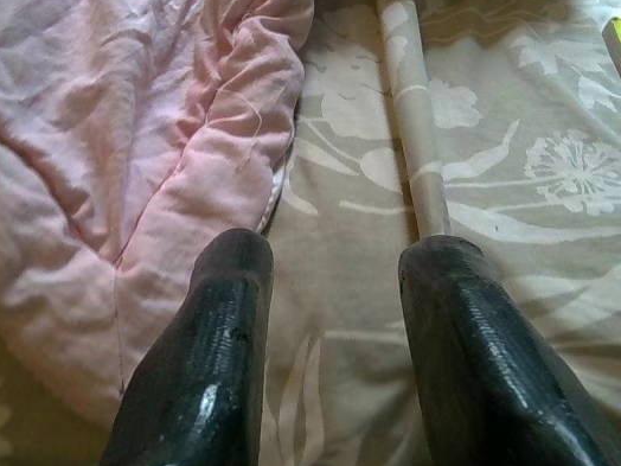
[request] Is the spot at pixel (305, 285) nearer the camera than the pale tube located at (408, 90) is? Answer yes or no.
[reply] Yes
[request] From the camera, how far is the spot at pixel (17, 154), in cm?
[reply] The spot at pixel (17, 154) is at a depth of 18.5 centimeters.
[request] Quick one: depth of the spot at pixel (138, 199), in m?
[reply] From the lens, the spot at pixel (138, 199) is about 0.212 meters away.
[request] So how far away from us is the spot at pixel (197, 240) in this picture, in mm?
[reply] Seen from the camera, the spot at pixel (197, 240) lies at a depth of 215 millimeters.
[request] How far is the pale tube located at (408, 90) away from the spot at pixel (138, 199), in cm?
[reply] Going straight from the pale tube located at (408, 90) to the spot at pixel (138, 199) covers 15.7 centimeters.
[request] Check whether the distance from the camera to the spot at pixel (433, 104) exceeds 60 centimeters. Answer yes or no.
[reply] No
